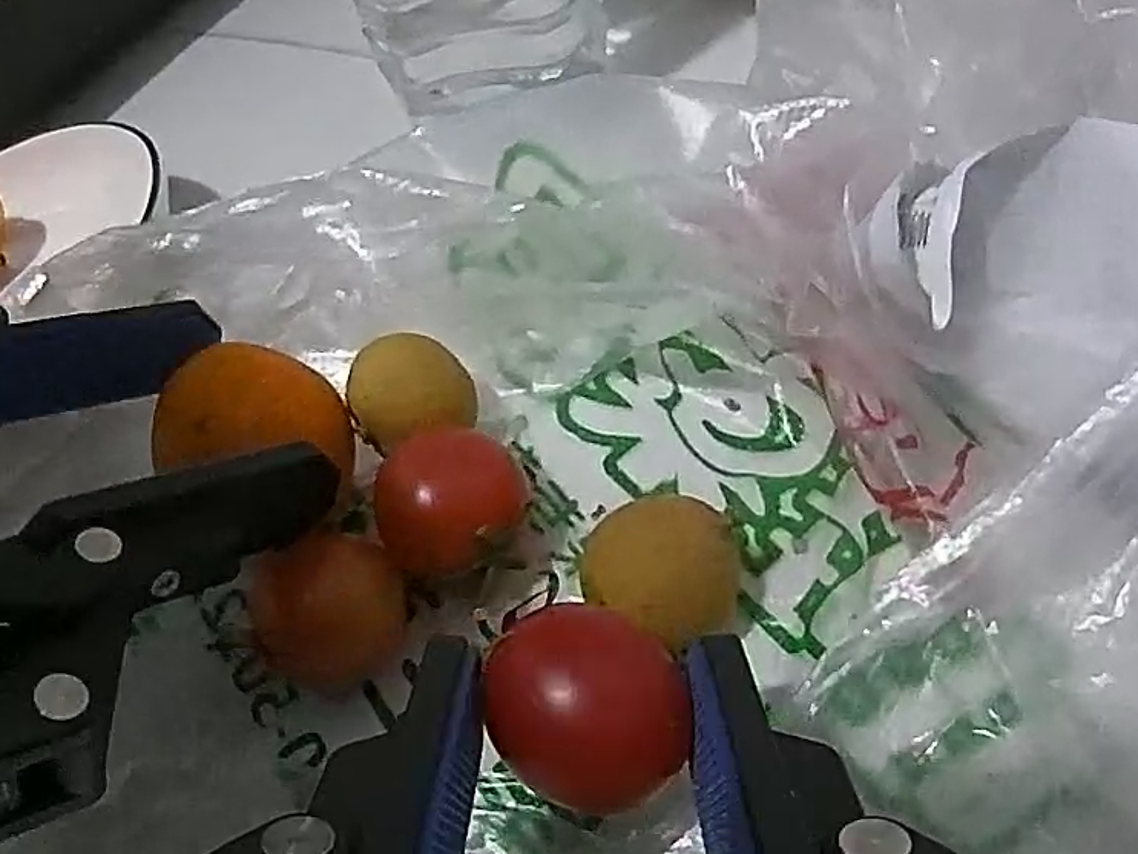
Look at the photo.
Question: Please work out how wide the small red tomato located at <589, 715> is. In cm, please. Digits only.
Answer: 2.4

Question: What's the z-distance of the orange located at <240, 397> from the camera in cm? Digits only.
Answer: 16.1

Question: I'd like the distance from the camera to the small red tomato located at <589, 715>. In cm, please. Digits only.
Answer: 10.7

